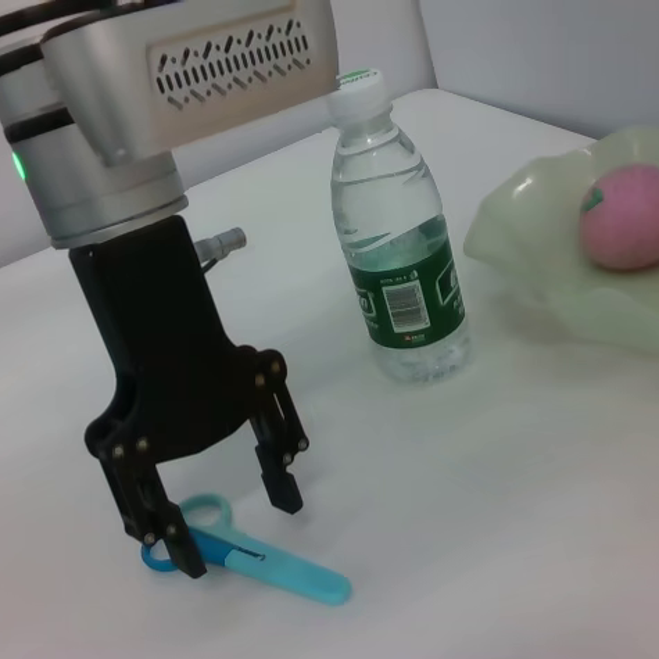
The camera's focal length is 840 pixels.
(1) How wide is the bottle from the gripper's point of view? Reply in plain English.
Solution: Roughly 2.3 in.
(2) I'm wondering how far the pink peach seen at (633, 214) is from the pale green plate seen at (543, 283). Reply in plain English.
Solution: About 2.7 in apart.
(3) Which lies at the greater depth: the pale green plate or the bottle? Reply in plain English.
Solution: The pale green plate is the more distant one.
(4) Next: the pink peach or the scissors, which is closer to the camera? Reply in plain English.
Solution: It looks like the scissors is nearer.
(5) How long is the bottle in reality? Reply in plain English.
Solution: 7.0 in or so.
